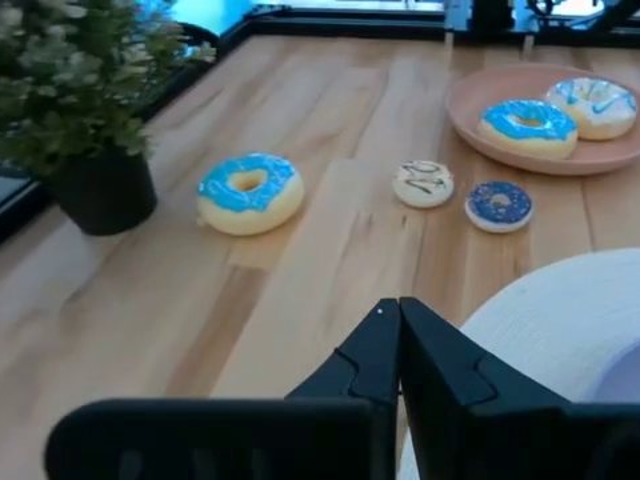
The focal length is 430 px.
Operator: If the blue donut seen at x=499, y=204 were shoved to the right across the picture, would it head toward the middle or the edge?
Robot: the edge
Operator: A hand reaching in from which edge of the photo is less likely to knock the blue donut seen at x=499, y=204, right or left?
Robot: left
Operator: Suppose two grippers wait at opposite side edges of the image. Which one, left or right, has the longer reach to the white donut seen at x=596, y=102?
Robot: left
Operator: What sign is the white donut seen at x=596, y=102's horizontal offset from centre if leftward counts as positive, negative or positive?
Robot: negative
